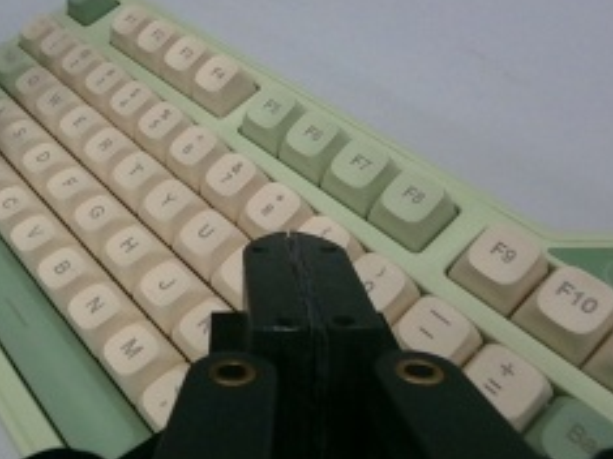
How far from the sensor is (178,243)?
167 millimetres

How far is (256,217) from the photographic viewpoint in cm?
16.5

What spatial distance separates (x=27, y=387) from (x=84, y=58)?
133 mm

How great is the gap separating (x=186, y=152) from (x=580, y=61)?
17.0 cm

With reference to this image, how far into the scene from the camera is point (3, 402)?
5.73 inches

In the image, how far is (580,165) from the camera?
214 mm

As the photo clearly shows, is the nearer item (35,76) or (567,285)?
(567,285)

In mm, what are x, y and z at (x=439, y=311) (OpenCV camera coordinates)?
(32, 20, 142)

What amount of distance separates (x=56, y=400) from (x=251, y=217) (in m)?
0.073

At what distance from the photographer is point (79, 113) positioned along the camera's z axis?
203mm

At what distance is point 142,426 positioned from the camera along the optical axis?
0.451 ft

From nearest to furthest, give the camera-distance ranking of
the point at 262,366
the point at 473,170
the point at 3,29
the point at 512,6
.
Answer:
the point at 262,366 < the point at 473,170 < the point at 512,6 < the point at 3,29

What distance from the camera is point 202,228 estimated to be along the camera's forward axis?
16.7 centimetres

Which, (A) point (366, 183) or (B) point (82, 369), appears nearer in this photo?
(B) point (82, 369)

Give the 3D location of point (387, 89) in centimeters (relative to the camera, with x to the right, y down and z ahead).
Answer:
(3.3, -5.9, 24.6)

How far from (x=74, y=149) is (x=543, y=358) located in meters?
0.162

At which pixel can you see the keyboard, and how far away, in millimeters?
(118, 176), 184 millimeters

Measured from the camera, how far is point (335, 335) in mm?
72
